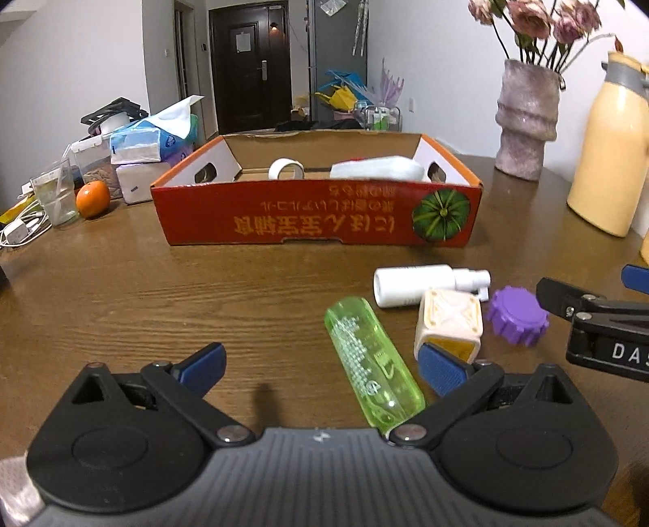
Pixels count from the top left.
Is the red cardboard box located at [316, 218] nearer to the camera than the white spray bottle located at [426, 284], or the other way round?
white spray bottle
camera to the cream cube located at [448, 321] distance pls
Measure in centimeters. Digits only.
17.2
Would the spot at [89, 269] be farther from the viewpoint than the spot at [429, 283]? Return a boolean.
true
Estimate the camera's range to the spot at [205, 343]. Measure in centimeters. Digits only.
20.2
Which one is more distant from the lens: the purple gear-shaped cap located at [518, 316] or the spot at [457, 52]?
spot at [457, 52]
